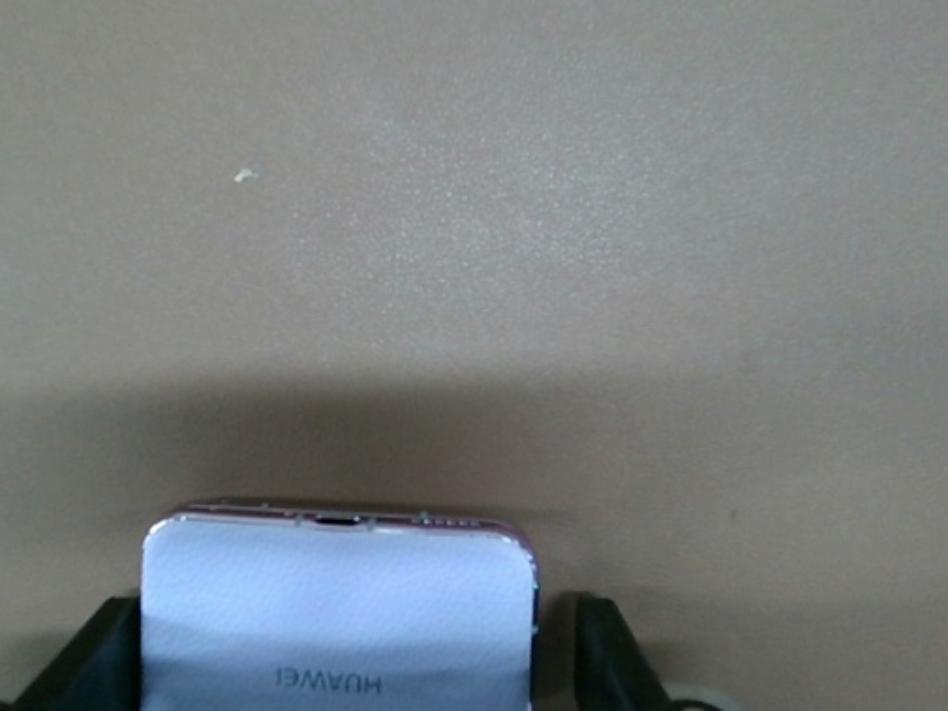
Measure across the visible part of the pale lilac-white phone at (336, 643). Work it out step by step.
Real size ~ 7.1 cm
Edge pixels: (142, 641), (529, 646)
Apparent size = sqrt((529 - 142)**2 + (646 - 641)**2) = 387 px
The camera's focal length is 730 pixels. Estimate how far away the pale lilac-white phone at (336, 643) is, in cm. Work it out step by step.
Distance from the camera = focal length * real size / apparent size = 730 * 7.1 / 387 = 13.4 cm
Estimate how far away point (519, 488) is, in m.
0.149
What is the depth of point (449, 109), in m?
0.147
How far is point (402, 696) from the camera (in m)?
0.132
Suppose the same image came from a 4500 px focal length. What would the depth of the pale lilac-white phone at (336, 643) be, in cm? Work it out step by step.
Distance from the camera = focal length * real size / apparent size = 4500 * 7.1 / 387 = 82.6 cm
